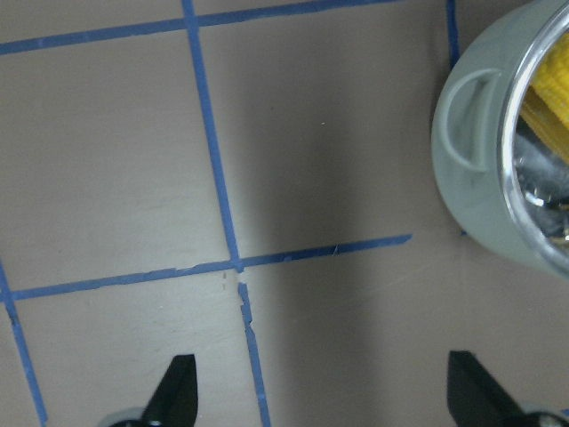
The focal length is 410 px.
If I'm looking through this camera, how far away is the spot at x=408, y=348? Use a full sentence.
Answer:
The camera sees the spot at x=408, y=348 at a depth of 472mm.
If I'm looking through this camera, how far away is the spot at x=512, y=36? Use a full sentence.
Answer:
The camera sees the spot at x=512, y=36 at a depth of 314mm.
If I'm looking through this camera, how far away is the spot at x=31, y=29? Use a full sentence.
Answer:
The camera sees the spot at x=31, y=29 at a depth of 392mm.
